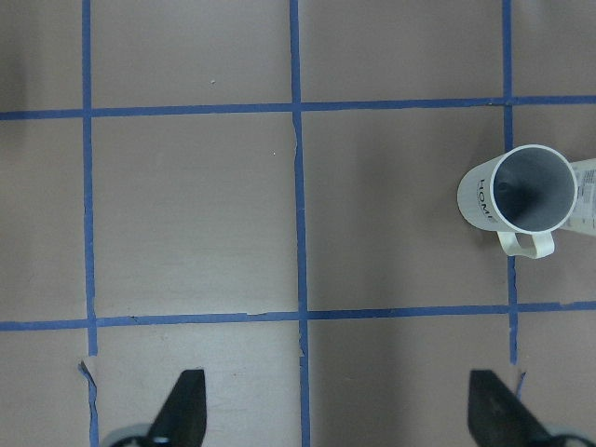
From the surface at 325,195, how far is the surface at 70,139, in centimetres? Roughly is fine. 30 cm
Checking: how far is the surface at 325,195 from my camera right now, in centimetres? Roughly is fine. 49 cm
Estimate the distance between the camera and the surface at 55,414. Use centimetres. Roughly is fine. 49 cm
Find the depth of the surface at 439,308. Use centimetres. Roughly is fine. 49 cm
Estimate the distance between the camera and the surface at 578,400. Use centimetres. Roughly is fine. 49 cm
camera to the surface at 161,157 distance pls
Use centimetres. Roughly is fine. 49 cm
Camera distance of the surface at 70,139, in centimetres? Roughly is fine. 49 cm
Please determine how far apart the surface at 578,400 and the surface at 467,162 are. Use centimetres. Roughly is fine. 30 cm
